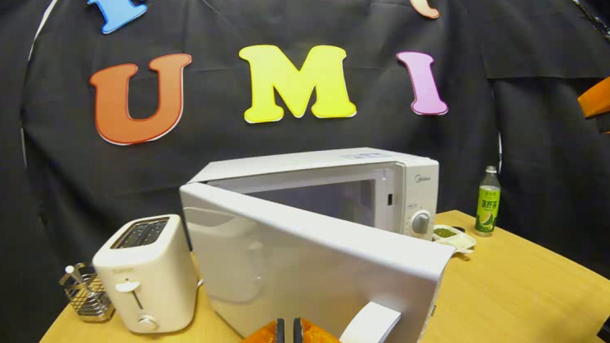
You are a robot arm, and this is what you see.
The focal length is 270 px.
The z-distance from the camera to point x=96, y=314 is 11 in.
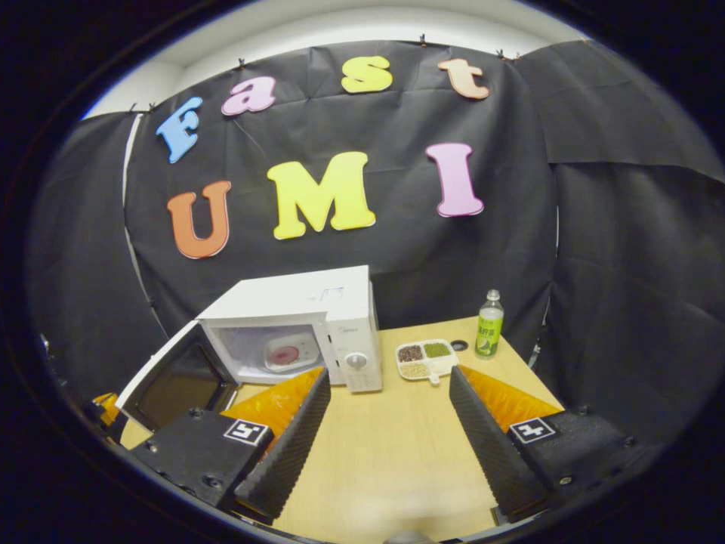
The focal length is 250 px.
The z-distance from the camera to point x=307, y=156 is 30 in.
